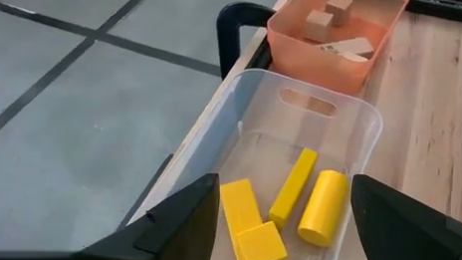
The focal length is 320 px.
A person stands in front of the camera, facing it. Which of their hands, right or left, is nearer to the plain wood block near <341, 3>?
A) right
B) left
B) left
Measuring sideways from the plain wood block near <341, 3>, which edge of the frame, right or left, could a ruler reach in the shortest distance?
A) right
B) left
A) right
